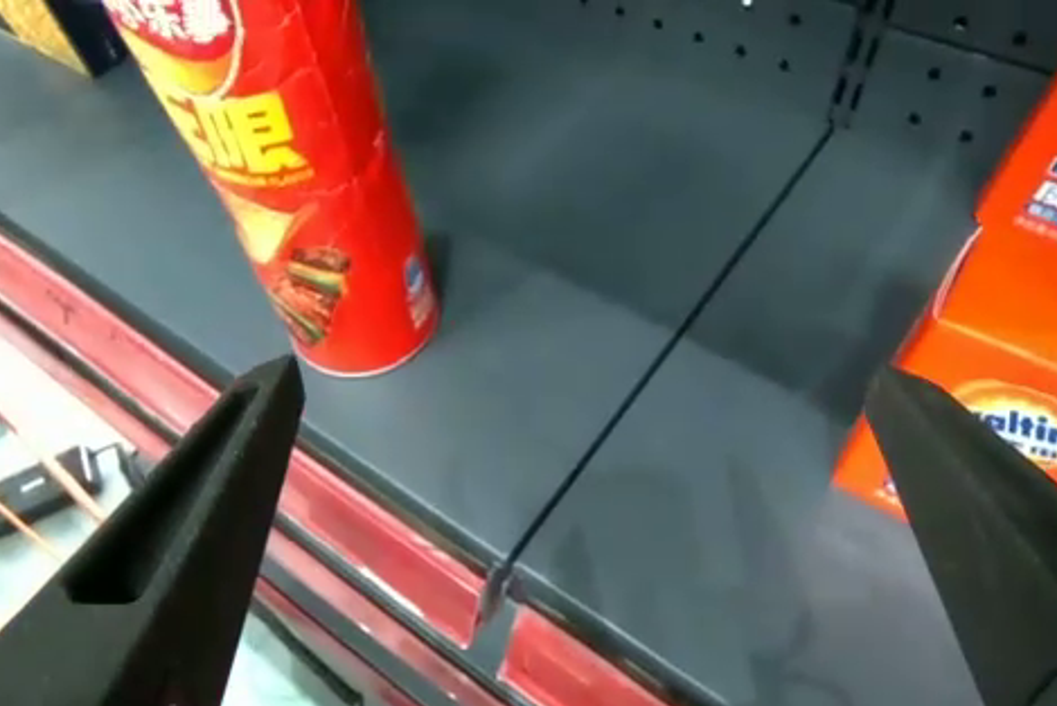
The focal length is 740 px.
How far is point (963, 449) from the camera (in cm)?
9.9
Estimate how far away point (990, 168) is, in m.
0.354
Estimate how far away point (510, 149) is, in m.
0.398
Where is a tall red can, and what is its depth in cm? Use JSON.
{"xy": [253, 64], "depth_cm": 19.6}
